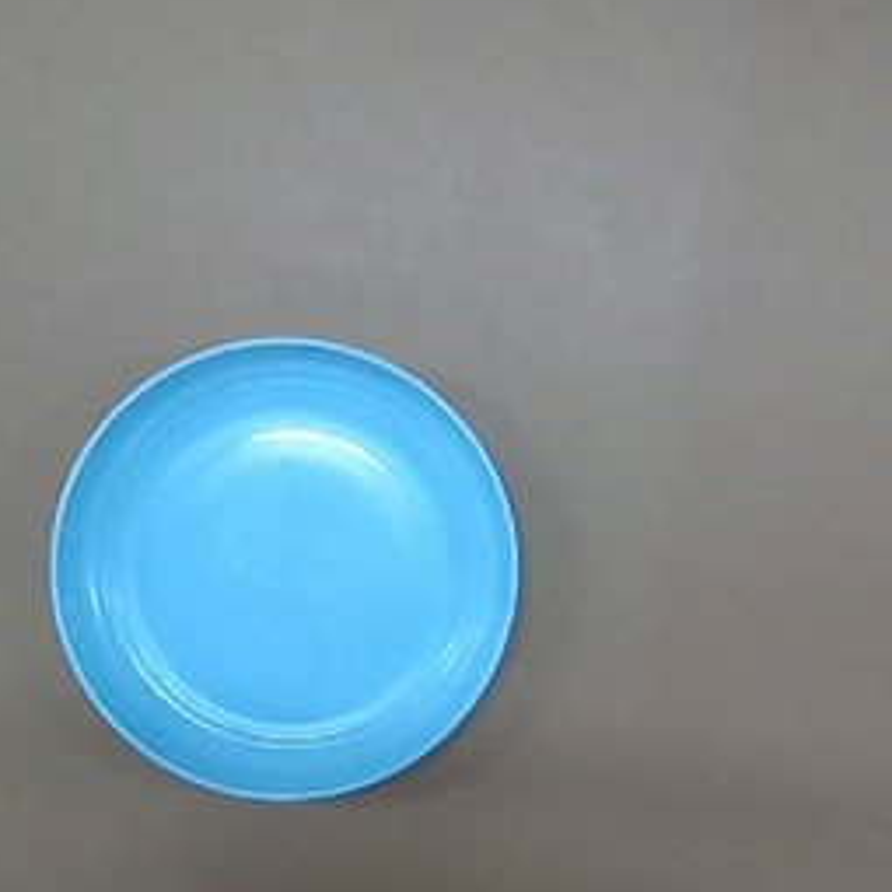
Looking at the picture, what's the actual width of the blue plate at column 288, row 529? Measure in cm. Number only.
19.7
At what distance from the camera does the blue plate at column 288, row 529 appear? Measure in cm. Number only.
59.6
